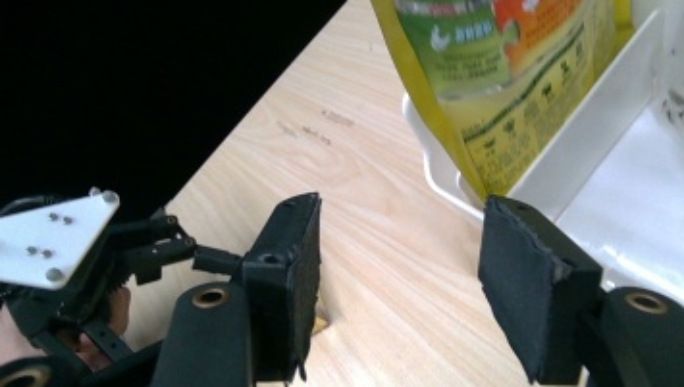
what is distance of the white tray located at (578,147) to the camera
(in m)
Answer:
approx. 0.209 m
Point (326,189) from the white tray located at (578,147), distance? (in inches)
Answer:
approx. 7.8 in
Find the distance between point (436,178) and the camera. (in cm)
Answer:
approx. 23.3 cm
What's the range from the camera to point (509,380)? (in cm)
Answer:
approx. 20.6 cm
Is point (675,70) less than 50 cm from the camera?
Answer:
yes
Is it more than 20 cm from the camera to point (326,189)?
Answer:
yes
